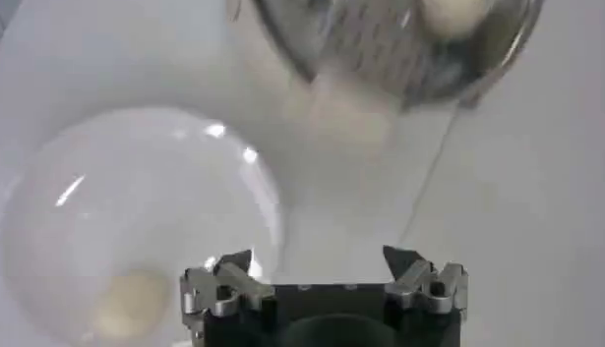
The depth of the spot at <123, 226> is 39 cm.
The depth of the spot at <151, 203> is 40 cm.
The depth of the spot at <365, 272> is 53 cm.
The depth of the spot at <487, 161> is 58 cm.
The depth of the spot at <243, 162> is 42 cm.
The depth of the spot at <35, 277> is 35 cm.
